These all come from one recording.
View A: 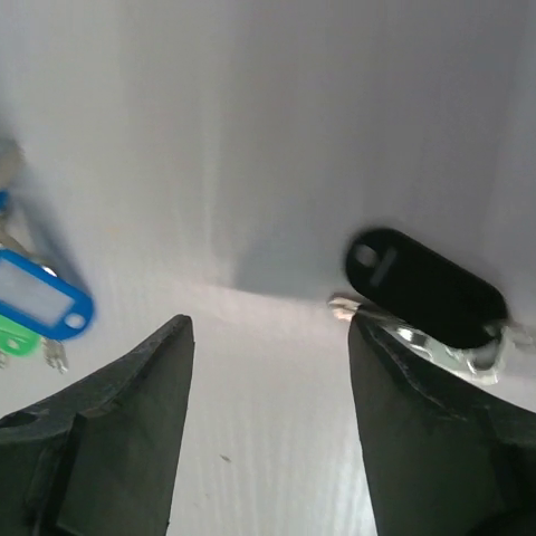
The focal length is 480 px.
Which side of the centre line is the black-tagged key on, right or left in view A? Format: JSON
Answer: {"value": "right"}
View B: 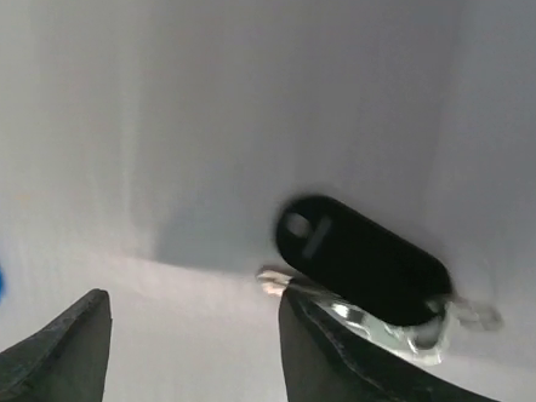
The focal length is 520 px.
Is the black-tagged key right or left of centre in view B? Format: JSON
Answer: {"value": "right"}
